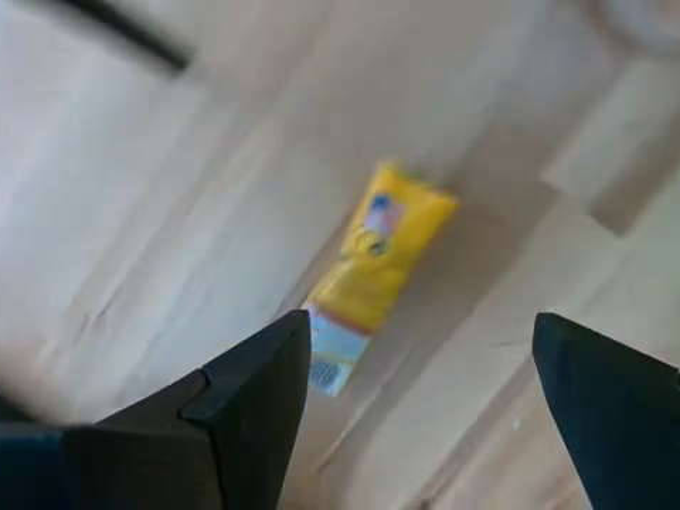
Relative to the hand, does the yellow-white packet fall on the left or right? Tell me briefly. Left, that's it.
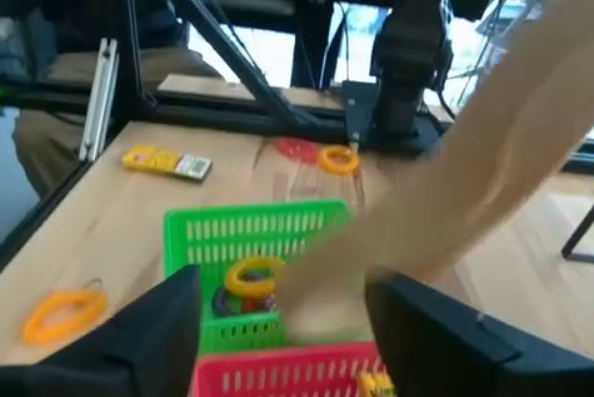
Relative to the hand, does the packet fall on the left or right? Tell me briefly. Left, that's it.
